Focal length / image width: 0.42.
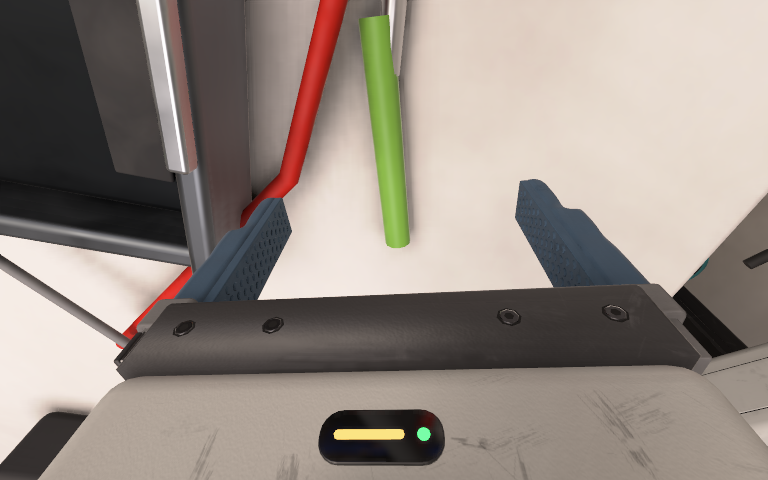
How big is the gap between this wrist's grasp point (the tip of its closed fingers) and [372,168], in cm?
9.4

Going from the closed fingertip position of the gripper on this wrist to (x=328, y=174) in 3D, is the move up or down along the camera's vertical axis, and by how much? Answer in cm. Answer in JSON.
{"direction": "up", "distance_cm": 3.3}

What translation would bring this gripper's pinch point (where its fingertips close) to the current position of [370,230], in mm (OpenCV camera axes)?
(-18, 8, 115)

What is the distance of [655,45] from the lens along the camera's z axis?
0.20 metres

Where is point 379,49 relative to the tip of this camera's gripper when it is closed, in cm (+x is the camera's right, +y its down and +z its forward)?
(-1.0, -9.0, 2.5)

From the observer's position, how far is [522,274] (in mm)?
297

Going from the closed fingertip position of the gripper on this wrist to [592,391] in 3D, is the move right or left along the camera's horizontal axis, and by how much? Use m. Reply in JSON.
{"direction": "right", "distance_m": 0.026}

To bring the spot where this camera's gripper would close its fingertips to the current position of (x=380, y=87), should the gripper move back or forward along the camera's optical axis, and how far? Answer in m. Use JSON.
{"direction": "forward", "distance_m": 0.036}

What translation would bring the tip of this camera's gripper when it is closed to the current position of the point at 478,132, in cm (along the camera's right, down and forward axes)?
(5.7, -5.8, 6.7)

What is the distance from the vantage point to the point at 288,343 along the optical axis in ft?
0.23

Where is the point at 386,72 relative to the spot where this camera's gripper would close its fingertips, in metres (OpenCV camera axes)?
(-0.006, -0.081, 0.032)

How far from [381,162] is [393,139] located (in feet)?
0.06

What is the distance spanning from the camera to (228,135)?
0.20 meters

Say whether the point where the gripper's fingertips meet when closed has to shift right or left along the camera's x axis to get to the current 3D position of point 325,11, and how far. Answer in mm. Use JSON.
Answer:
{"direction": "left", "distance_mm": 37}

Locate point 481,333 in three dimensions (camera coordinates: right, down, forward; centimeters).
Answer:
(1.9, 1.8, 6.7)

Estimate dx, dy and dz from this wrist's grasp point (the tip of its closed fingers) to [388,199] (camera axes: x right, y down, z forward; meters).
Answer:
(-0.004, -0.013, 0.077)

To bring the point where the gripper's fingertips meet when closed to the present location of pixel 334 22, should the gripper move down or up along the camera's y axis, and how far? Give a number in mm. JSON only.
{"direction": "up", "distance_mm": 96}

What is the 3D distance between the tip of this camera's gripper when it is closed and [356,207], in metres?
0.11

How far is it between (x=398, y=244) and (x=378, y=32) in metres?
0.14
